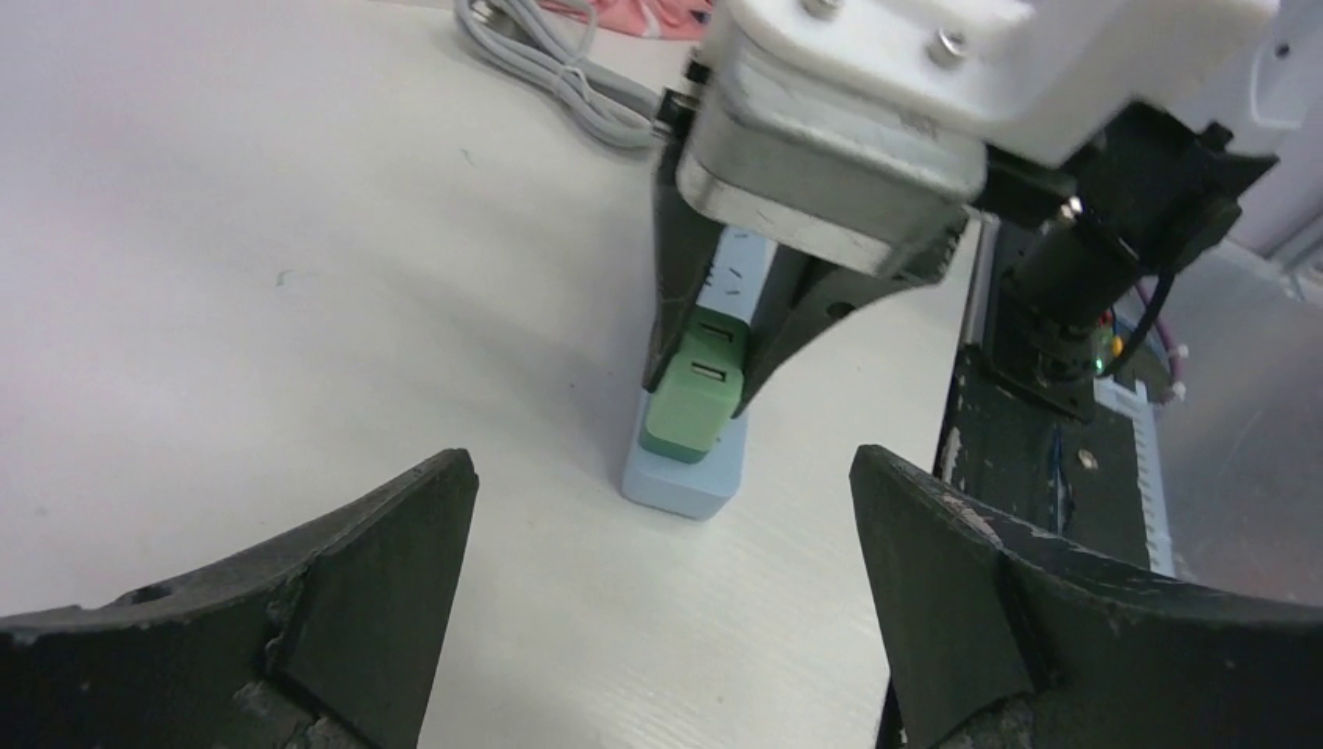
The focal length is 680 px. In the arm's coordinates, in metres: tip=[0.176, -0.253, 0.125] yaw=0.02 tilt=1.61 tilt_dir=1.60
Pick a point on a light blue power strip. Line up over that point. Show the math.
Light blue power strip: at (668, 484)
Spot straight below the gripper: (663, 461)
Offset right in the picture ~ 0.025 m
Offset up in the picture ~ 0.056 m (measured in the arm's xy plane; from this camera angle, the point appears below the landing spot)
Picture right, in the arm's axes = (cos(yaw), sin(yaw)) = (cos(0.02), sin(0.02)) = (1.000, 0.020)
Picture up, in the arm's axes = (-sin(yaw), cos(yaw)) = (-0.020, 1.000)
Move = offset right * picture right + offset up * picture up = 0.025 * (1.000, 0.020) + 0.056 * (-0.020, 1.000) = (0.024, 0.057) m
Goal = tip + move = (0.176, -0.253) + (0.024, 0.057) = (0.200, -0.196) m
Distance to move = sqrt(0.024**2 + 0.057**2) = 0.062 m
Already lined up (within 0.02 m)? 0.062 >= 0.02, so no
